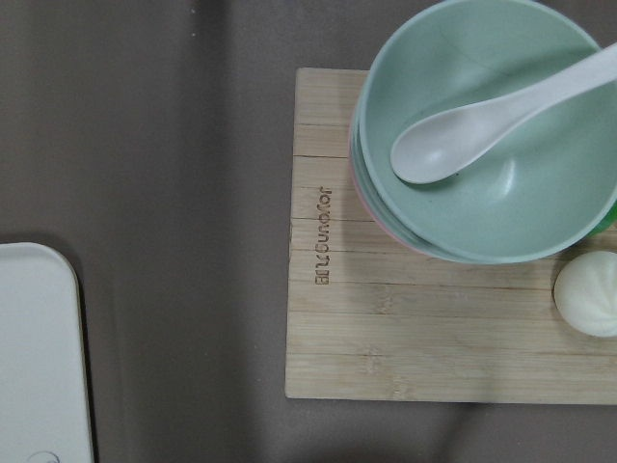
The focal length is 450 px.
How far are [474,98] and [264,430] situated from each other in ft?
0.908

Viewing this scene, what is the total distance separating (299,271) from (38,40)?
0.838ft

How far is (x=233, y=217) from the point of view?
0.332 m

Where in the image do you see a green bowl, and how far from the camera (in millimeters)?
(525, 174), 264 millimeters

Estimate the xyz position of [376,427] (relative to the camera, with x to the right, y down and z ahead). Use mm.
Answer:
(51, 151, 340)

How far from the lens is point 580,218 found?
220 millimetres

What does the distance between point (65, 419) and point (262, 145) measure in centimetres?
25.3

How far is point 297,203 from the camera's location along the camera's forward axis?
319 millimetres

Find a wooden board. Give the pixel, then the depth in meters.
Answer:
[425, 328], 0.325 meters

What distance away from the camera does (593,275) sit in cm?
30.0

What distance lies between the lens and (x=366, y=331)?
32.3 centimetres

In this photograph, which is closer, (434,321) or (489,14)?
(489,14)

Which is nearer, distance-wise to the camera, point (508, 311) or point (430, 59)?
point (430, 59)

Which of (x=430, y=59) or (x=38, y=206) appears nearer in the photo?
(x=430, y=59)

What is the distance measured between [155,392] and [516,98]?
31.3cm

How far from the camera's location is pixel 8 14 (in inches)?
12.75

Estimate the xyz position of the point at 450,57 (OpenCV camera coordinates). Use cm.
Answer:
(8.0, -9.8, 25.3)

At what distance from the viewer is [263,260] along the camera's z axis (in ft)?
1.095

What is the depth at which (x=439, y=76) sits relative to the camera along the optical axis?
259 millimetres
